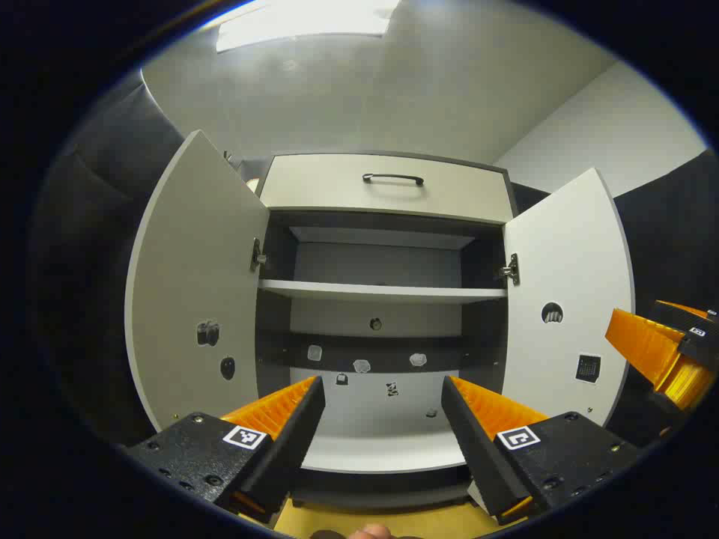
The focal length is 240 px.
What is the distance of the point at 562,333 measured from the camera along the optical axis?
0.698 feet

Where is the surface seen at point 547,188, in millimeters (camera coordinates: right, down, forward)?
(1446, -743, 1342)

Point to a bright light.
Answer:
[302,22]

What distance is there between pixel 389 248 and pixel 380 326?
241 mm

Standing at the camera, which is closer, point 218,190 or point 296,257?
point 218,190

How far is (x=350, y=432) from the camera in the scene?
20.72 inches

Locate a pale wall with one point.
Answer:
[610, 142]

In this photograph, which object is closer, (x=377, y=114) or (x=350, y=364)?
(x=350, y=364)

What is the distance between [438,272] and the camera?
0.636 m

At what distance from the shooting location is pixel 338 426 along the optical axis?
55.8 cm

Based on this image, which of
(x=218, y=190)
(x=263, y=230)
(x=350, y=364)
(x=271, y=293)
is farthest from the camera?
(x=350, y=364)

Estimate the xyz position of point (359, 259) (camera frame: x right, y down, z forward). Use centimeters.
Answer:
(-0.1, -3.1, 65.0)

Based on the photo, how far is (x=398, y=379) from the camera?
587mm

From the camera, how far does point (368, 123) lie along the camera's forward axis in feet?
5.317

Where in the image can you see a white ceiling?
(385,90)

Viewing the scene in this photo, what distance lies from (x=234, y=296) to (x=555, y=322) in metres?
0.441

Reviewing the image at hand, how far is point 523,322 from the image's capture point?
0.303 metres

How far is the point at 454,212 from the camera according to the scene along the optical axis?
39.3 centimetres

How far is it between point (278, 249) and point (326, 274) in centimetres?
18.3

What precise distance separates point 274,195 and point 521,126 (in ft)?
6.743
